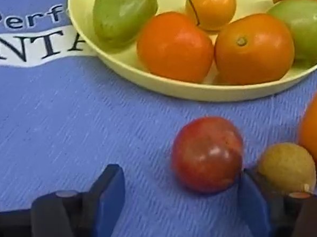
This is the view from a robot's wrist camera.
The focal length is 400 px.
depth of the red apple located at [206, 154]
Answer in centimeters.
15.2 cm from the camera.
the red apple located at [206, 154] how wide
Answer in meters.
0.029 m, roughly.
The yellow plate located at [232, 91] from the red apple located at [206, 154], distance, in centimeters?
It comes to 5.2 cm.
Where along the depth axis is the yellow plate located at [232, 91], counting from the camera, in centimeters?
19.6 cm.
